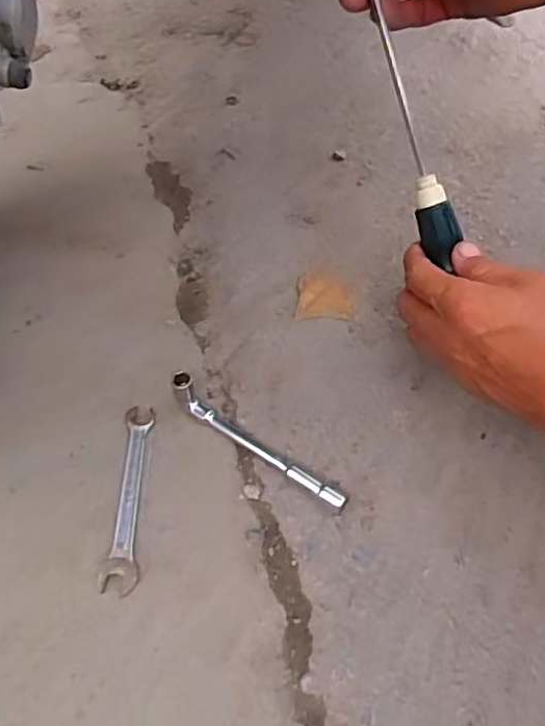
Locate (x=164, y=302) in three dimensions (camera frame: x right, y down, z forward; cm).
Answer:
(-8.4, -4.8, 48.0)

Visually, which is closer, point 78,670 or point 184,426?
point 78,670

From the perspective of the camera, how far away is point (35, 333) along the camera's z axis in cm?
45.3

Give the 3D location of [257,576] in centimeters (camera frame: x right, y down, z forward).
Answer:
(-0.9, 12.5, 37.0)

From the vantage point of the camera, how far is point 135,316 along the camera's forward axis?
1.544 ft

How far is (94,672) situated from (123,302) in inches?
10.09

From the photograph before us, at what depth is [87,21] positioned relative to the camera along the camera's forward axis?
0.719 metres

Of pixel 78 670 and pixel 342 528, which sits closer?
pixel 78 670

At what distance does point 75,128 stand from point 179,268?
0.727 feet

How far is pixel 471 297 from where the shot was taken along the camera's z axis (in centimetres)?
34.8

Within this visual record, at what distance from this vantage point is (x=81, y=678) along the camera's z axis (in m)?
0.334

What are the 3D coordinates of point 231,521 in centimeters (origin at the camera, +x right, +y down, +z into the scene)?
(-2.5, 9.7, 38.5)

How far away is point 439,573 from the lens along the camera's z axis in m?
0.370

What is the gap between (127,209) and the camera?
21.13 inches

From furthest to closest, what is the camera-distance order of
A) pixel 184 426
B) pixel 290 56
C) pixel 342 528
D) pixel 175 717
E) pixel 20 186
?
1. pixel 290 56
2. pixel 20 186
3. pixel 184 426
4. pixel 342 528
5. pixel 175 717

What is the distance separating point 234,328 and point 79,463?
0.144m

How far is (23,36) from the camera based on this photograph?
0.330m

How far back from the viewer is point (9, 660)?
13.22 inches

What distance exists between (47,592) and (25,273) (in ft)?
0.807

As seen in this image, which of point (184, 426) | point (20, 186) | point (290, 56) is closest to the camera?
point (184, 426)

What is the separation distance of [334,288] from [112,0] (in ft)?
1.729

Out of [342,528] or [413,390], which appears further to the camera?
[413,390]

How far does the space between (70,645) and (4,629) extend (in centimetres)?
3.7
